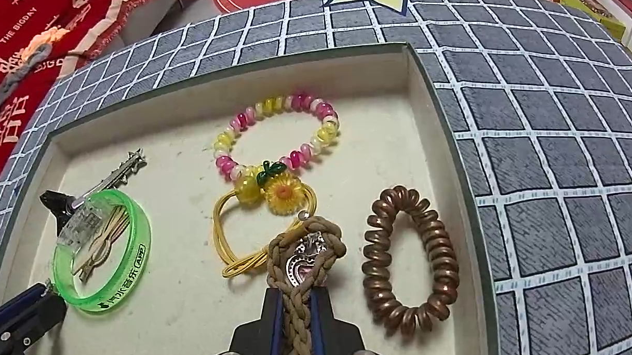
Straight-line distance, the tray at [179, 317] to the sunflower at [283, 190]? I need it in metres. Digits only. -> 0.079
Width of the sunflower please. I need it in metres. Digits only. -> 0.018
Along the viewing direction, how far away is the tray? I need it in metres. Digits only. -> 0.141
